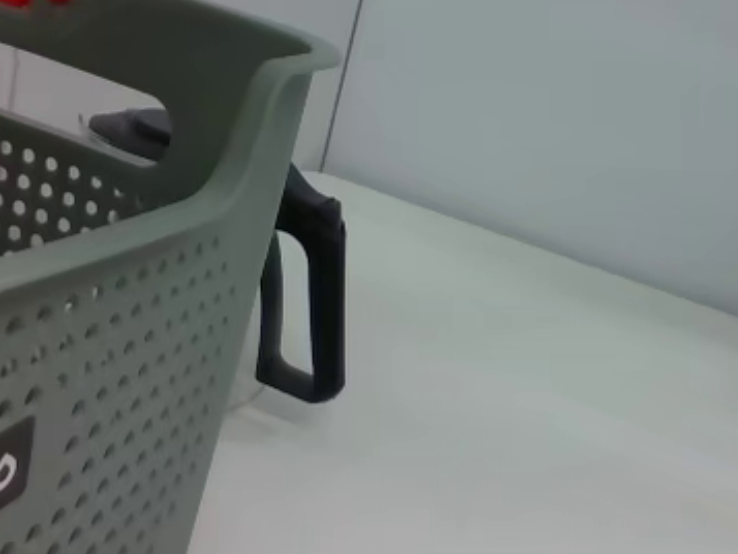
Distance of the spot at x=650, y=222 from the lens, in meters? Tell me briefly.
0.91 m or so.

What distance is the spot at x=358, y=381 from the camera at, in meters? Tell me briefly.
Roughly 0.63 m.

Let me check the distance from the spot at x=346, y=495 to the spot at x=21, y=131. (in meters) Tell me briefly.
roughly 0.20 m

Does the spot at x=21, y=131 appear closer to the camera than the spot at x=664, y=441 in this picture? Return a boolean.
true

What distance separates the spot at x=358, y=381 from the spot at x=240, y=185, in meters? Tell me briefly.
0.31 m or so.

